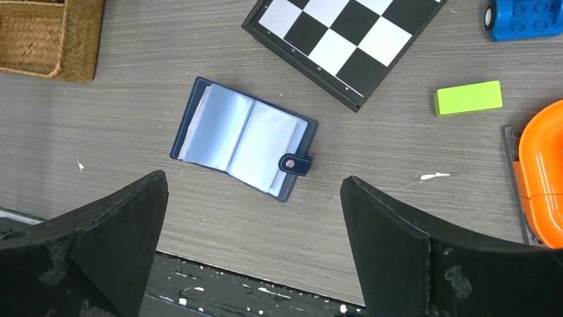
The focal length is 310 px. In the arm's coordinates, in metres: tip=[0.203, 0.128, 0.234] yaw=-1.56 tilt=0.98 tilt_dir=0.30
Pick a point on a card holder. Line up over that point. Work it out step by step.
Card holder: pixel (243, 137)
Where the gripper would land: (333, 167)
Offset right in the image ≈ -0.106 m
Offset up in the image ≈ 0.035 m
Image right, in the arm's axes = (cos(yaw), sin(yaw)) = (cos(-1.56), sin(-1.56)) = (0.011, -1.000)
Image up, in the arm's axes = (-sin(yaw), cos(yaw)) = (1.000, 0.011)
Move = offset right × image right + offset up × image up = -0.106 × (0.011, -1.000) + 0.035 × (1.000, 0.011) = (0.034, 0.106) m
New position = tip + move = (0.203, 0.128) + (0.034, 0.106) = (0.237, 0.234) m
Length of the move = √(0.034² + 0.106²) = 0.111 m
Lined up to begin with (within 0.02 m)? 0.111 ≥ 0.02, so no
